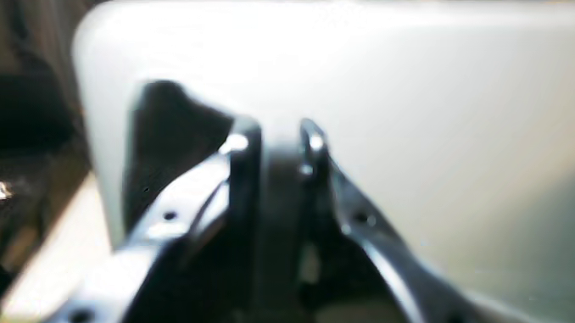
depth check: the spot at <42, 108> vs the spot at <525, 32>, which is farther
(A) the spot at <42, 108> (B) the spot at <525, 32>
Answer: (A)
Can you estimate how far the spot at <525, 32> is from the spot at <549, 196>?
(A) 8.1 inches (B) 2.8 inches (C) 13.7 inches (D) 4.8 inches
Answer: (A)
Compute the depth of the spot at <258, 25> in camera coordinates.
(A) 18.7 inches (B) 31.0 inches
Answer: (A)
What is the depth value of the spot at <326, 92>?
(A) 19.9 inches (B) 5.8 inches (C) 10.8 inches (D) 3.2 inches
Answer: (A)
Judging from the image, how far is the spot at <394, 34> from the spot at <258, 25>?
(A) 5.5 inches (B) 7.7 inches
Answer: (A)
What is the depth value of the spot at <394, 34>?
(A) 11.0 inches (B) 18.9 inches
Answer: (B)
